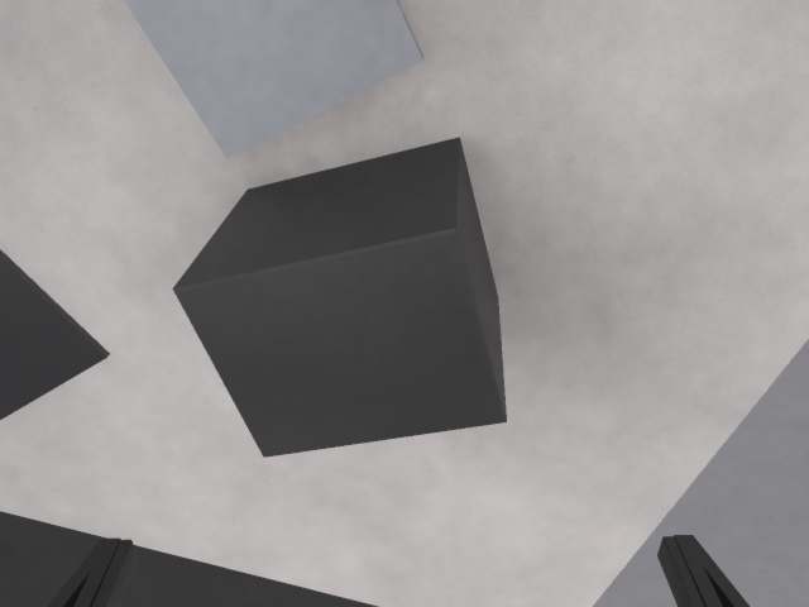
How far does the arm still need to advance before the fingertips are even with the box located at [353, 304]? approx. 60 mm
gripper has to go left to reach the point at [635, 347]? no
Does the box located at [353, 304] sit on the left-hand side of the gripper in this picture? yes
